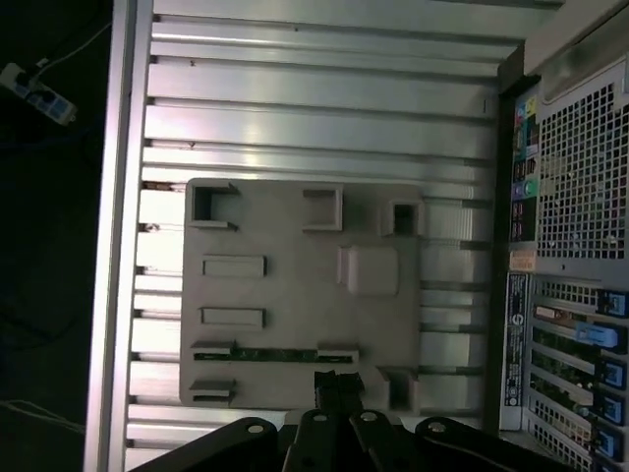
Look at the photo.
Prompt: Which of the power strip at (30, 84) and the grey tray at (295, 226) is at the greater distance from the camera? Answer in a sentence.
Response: It would be the power strip.

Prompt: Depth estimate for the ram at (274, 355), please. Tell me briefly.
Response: Estimated at 35 centimetres.

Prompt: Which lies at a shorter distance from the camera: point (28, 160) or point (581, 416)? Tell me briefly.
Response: point (581, 416)

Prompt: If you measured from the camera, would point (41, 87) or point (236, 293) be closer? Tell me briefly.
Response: Point (236, 293), by the look of it.

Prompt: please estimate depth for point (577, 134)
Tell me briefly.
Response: Looks like 27 centimetres.

